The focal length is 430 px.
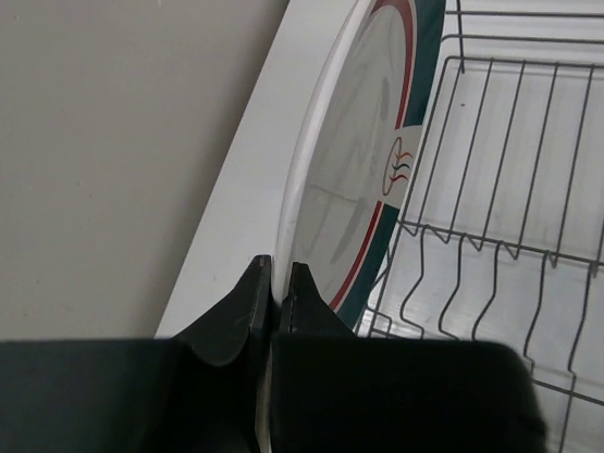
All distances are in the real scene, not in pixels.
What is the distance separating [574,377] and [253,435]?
37.4cm

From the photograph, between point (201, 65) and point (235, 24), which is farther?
point (235, 24)

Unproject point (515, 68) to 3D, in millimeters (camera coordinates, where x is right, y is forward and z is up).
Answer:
(226, 448, 167)

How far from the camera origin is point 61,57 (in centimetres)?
34.2

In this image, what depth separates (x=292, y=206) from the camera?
4.30 inches

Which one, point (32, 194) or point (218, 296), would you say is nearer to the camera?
point (32, 194)

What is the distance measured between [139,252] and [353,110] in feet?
1.264

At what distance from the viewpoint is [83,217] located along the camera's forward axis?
15.81 inches

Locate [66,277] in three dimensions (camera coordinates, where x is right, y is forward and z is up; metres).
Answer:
(-0.222, 0.401, -0.048)

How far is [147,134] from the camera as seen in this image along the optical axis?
1.460ft

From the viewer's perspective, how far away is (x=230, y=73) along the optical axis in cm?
54.2

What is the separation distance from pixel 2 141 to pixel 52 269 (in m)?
0.124

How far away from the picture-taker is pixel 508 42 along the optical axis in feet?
1.499

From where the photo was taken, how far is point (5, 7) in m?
0.298

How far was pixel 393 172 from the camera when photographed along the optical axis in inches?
8.36

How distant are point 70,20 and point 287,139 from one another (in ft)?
0.833

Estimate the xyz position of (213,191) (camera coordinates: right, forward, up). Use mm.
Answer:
(-110, 531, 43)

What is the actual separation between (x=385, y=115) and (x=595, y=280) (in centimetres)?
30.4

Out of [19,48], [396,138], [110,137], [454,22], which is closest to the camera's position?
[396,138]

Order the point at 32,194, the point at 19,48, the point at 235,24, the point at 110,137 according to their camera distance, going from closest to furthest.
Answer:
the point at 19,48, the point at 32,194, the point at 110,137, the point at 235,24

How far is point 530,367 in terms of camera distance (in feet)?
1.211

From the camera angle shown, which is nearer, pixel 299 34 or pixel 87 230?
pixel 87 230

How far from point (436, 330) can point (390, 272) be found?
7.1 cm
